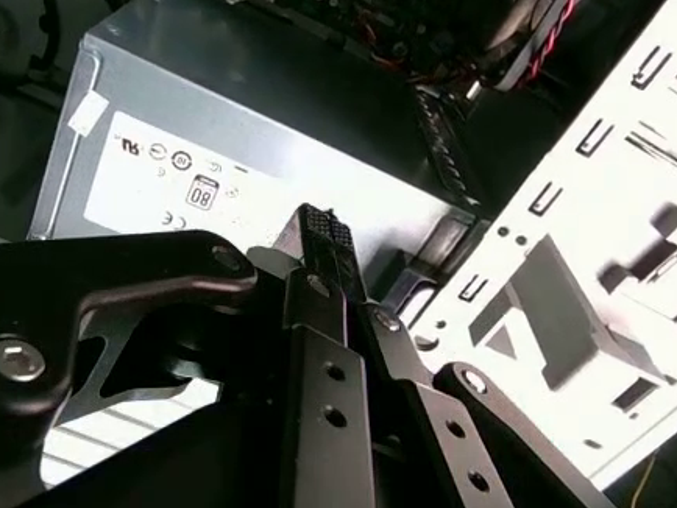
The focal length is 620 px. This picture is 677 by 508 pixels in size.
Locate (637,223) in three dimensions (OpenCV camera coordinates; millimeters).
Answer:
(182, -18, 397)

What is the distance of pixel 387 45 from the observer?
0.322 meters

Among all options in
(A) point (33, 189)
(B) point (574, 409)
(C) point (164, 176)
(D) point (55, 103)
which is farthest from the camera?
(B) point (574, 409)

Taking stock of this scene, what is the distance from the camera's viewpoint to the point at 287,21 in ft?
1.029

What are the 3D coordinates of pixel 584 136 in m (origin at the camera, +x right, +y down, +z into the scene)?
(0.070, -0.034, 0.187)

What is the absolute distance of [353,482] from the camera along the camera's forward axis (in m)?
0.073

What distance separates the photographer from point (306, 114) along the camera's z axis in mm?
217

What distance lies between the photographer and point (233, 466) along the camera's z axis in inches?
3.00

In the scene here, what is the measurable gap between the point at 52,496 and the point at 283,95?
0.590ft

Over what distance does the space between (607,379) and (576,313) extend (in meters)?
0.036

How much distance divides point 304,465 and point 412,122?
0.228 meters

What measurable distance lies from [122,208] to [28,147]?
125mm

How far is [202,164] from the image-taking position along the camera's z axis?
0.203m

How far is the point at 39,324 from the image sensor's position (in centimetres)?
7.5

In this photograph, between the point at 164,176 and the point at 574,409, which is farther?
the point at 574,409

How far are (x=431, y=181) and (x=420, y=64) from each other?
0.122 meters

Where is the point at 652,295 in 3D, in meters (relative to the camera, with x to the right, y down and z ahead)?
(0.200, 0.027, 0.412)

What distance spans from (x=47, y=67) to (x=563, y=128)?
272 millimetres

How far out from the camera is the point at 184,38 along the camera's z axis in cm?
22.0

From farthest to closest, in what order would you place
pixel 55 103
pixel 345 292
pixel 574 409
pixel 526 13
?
pixel 574 409 → pixel 55 103 → pixel 526 13 → pixel 345 292

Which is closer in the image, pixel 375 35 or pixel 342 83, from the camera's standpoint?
pixel 342 83

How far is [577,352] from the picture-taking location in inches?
10.95

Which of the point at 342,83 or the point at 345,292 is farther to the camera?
the point at 342,83
